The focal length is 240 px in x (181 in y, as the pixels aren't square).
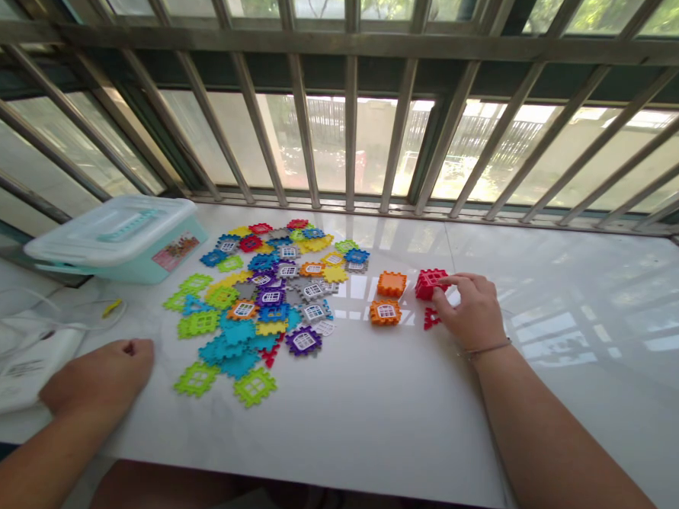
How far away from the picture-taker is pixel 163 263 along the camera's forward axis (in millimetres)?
516

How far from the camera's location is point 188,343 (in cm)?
41.4

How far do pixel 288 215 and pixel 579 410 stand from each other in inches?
70.05

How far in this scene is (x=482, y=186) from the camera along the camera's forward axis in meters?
4.378

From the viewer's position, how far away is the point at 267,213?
73.7cm

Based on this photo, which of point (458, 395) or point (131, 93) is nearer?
point (458, 395)

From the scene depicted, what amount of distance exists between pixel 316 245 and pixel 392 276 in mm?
222

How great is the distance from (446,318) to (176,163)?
0.860 meters

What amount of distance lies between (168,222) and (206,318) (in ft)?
0.838

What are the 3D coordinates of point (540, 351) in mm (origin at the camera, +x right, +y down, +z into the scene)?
(1140, 726, 1228)

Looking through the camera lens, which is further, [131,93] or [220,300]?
[131,93]

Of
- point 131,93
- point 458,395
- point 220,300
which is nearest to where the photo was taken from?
point 458,395

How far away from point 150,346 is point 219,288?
15.6 centimetres

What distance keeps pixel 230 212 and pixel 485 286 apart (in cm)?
72.7

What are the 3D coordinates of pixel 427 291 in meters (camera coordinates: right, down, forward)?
(0.171, 0.095, 0.439)

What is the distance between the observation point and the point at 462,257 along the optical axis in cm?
79.6

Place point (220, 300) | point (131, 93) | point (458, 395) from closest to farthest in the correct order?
point (458, 395)
point (220, 300)
point (131, 93)

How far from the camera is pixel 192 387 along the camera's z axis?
36.3cm

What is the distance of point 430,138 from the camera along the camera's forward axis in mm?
540

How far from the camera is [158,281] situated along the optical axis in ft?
1.714

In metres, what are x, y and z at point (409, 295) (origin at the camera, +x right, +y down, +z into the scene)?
(0.147, 0.112, 0.476)

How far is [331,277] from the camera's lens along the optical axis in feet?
1.652

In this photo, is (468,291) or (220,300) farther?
(220,300)
